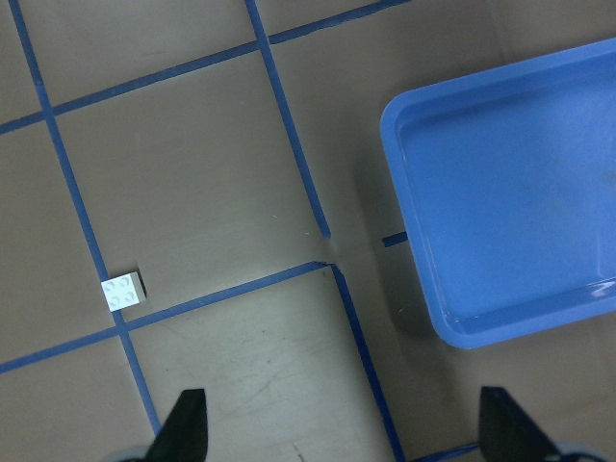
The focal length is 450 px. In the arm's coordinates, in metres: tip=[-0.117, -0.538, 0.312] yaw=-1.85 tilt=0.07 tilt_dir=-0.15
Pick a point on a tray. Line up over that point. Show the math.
Tray: at (501, 153)
Spot straight below the gripper: (325, 276)
Offset right in the image ≈ 0.188 m
Offset up in the image ≈ 0.128 m
Image right, in the arm's axes = (cos(yaw), sin(yaw)) = (cos(-1.85), sin(-1.85)) = (-0.276, -0.961)
Image up, in the arm's axes = (-sin(yaw), cos(yaw)) = (0.961, -0.276)
Move = offset right * image right + offset up * image up = 0.188 * (-0.276, -0.961) + 0.128 * (0.961, -0.276) = (0.071, -0.216) m
New position = tip + move = (-0.117, -0.538) + (0.071, -0.216) = (-0.046, -0.754) m
Distance to move = sqrt(0.071^2 + (-0.216)^2) = 0.227 m
Already lined up (within 0.02 m)? 0.227 >= 0.02, so no
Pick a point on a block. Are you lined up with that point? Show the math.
Block: at (122, 291)
Spot straight below the gripper: (325, 276)
Offset right in the image ≈ -0.217 m
Offset up in the image ≈ -0.013 m
Image right, in the arm's axes = (cos(yaw), sin(yaw)) = (cos(-1.85), sin(-1.85)) = (-0.276, -0.961)
Image up, in the arm's axes = (-sin(yaw), cos(yaw)) = (0.961, -0.276)
Move = offset right * image right + offset up * image up = -0.217 * (-0.276, -0.961) + (-0.013) * (0.961, -0.276) = (0.047, 0.212) m
New position = tip + move = (-0.117, -0.538) + (0.047, 0.212) = (-0.070, -0.326) m
Distance to move = sqrt(0.047^2 + 0.212^2) = 0.217 m
Lined up (within 0.02 m)? 0.217 >= 0.02, so no
